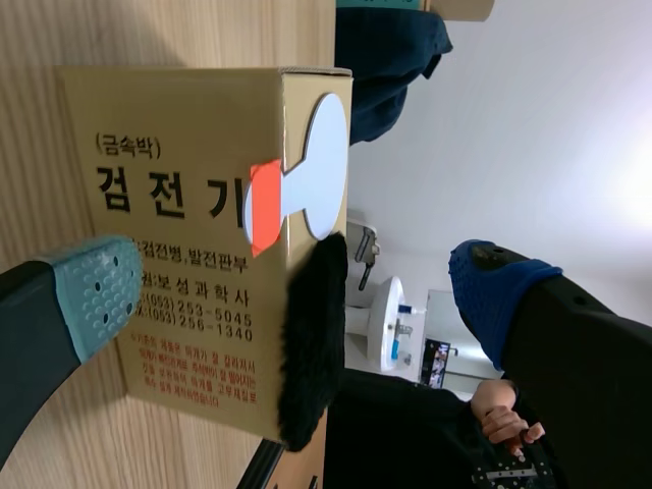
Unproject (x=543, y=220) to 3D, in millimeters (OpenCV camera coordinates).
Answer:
(1038, -106, 1941)

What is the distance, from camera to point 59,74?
16.6 centimetres

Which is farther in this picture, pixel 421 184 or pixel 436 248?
pixel 436 248

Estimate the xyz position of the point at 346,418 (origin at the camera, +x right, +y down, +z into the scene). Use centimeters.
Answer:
(3.4, 39.9, 89.8)

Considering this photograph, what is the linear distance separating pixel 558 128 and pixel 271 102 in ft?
5.012

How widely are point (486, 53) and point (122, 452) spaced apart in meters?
1.319

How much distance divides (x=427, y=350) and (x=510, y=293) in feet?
8.708

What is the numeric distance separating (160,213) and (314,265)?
0.236 feet

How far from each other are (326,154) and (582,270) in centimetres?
260.2

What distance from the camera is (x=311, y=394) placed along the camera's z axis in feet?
0.620

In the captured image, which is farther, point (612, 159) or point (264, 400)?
point (612, 159)

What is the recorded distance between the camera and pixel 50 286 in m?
0.080

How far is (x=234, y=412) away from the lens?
20.0 centimetres

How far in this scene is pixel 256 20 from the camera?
1.049 ft

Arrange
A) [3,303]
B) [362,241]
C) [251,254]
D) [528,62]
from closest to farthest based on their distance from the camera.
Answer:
[3,303] → [251,254] → [528,62] → [362,241]

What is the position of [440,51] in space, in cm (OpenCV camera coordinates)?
(19.3, -34.0, 70.4)

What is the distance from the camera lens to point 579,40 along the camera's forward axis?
3.552ft

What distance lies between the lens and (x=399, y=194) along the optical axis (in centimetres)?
203.4

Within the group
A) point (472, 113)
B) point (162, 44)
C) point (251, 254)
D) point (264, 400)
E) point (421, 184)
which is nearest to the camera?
point (251, 254)

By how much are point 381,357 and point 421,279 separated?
0.678 metres

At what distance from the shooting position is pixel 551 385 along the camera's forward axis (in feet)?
0.265

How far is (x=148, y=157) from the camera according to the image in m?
0.165
